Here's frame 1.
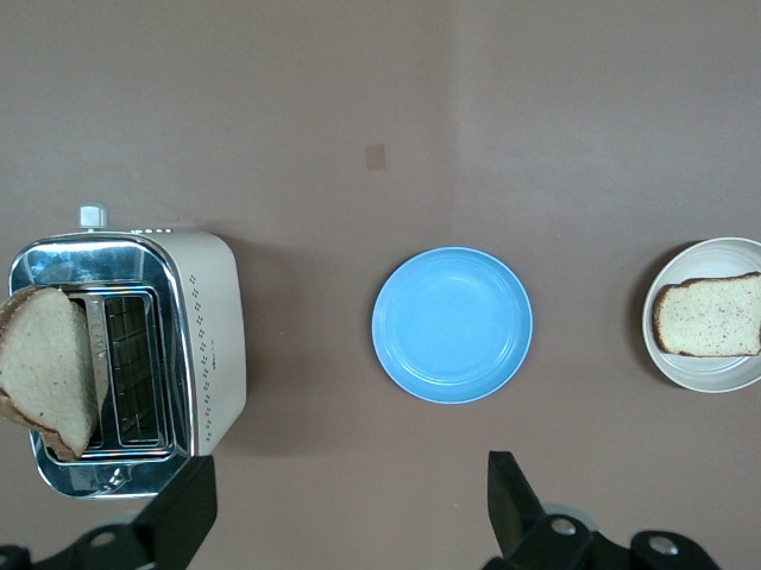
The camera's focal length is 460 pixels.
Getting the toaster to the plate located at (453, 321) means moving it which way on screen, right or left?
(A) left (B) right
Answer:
B
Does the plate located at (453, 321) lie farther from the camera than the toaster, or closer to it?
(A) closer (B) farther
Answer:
B
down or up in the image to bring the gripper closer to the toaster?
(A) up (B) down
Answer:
A
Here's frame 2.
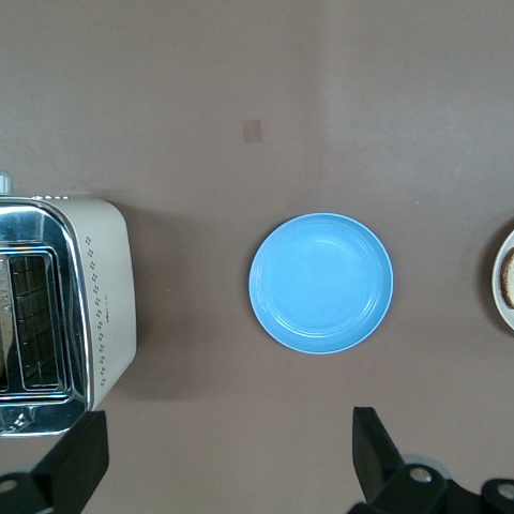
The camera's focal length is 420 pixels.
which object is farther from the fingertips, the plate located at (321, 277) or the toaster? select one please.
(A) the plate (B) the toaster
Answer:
A
